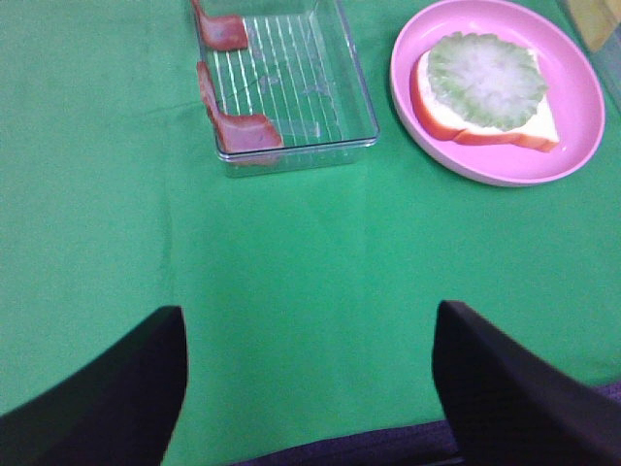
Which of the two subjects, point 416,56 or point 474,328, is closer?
point 474,328

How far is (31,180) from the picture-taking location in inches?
14.98

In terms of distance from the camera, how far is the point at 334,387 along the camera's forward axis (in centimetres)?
36.0

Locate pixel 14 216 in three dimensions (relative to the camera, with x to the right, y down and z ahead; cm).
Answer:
(-22.4, 0.4, 36.8)

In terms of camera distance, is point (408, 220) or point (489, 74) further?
point (489, 74)

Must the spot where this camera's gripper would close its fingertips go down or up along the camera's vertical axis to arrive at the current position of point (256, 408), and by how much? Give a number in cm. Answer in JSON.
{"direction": "down", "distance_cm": 11.0}

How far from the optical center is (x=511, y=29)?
1.645 ft

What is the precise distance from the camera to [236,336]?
362 millimetres

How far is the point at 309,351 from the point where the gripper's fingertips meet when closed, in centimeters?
25.6

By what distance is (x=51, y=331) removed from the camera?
34.4 centimetres

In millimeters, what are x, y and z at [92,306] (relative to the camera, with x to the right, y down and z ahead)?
(-158, 69, 354)

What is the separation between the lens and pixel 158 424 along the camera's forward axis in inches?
3.94

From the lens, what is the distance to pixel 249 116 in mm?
427

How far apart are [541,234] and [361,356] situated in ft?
0.66

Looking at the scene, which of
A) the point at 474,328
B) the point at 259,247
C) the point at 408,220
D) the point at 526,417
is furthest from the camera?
the point at 408,220

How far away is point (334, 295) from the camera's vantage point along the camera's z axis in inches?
15.12

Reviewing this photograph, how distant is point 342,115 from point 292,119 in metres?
0.05

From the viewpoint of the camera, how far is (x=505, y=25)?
501mm

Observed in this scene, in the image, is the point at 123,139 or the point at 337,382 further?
the point at 123,139

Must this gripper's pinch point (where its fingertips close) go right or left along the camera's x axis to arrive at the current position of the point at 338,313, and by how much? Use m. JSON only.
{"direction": "right", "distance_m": 0.023}

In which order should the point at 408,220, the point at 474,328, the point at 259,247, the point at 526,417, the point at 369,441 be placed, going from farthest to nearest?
the point at 408,220
the point at 259,247
the point at 369,441
the point at 474,328
the point at 526,417

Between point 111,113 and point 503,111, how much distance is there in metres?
0.35

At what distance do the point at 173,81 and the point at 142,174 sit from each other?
0.10 meters

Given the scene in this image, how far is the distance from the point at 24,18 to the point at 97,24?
0.205 feet

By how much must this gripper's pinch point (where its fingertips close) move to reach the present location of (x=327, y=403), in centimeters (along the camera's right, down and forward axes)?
(1.4, 11.0, 23.5)

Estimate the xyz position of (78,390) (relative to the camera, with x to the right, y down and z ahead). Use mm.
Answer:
(-38, 29, 80)

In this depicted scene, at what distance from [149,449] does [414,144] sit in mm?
392
